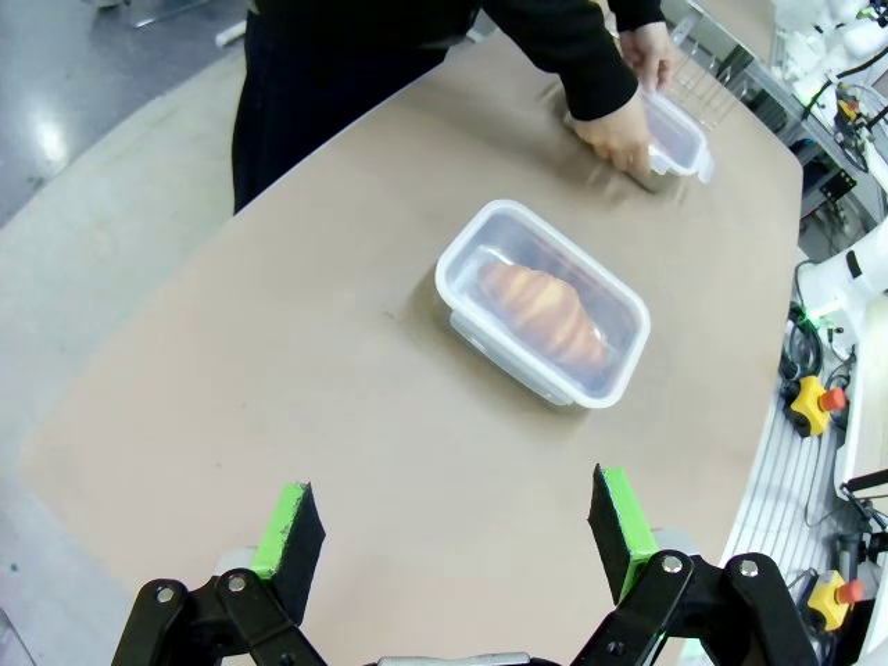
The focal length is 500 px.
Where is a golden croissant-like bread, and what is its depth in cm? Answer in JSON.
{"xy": [537, 304], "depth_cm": 43.9}
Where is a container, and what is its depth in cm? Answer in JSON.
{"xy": [507, 235], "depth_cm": 45.8}
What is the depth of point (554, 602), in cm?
38.5
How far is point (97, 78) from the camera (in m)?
1.427
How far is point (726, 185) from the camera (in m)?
0.687
